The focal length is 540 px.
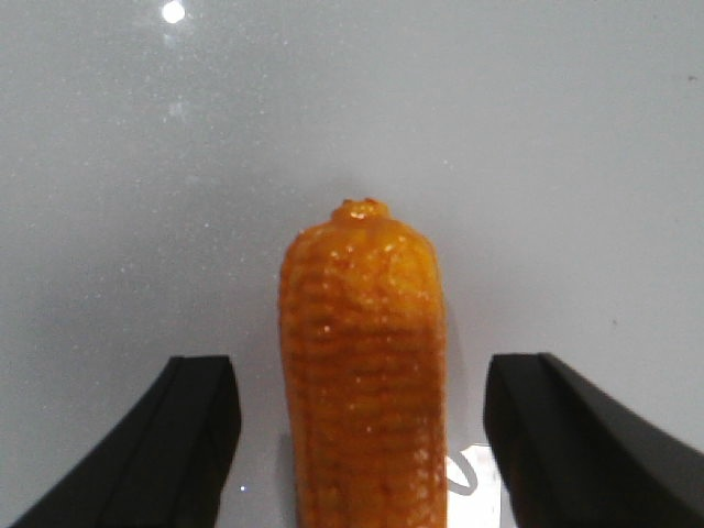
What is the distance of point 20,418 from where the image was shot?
16.0 cm

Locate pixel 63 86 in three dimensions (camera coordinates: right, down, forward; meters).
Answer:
(-0.088, -0.051, 0.169)

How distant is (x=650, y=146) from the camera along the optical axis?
0.17 meters

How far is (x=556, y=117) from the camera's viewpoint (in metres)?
0.17

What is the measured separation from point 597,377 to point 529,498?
0.300 feet

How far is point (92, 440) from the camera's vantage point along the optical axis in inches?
6.31

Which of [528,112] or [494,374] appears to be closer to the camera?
[494,374]

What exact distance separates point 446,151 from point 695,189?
0.263ft

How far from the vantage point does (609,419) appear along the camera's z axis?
84 mm

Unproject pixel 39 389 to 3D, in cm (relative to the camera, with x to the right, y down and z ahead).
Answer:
(-9.1, 4.1, 16.1)

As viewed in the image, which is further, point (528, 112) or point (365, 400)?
point (528, 112)

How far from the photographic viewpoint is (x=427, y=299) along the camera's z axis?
0.13 m

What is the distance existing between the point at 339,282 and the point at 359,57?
3.29 inches

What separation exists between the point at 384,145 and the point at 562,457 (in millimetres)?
111

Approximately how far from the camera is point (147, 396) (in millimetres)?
98

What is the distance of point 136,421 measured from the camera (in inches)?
3.55

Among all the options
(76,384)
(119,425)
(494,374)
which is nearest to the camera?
(119,425)

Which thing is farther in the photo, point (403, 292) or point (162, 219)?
point (162, 219)

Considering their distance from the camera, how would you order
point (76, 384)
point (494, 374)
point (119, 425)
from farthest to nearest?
point (76, 384), point (494, 374), point (119, 425)

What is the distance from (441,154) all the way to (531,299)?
0.174 feet

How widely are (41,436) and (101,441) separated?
3.69 inches

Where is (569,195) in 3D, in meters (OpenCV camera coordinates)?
(0.069, -0.018, 0.171)

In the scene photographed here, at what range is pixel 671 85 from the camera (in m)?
0.18
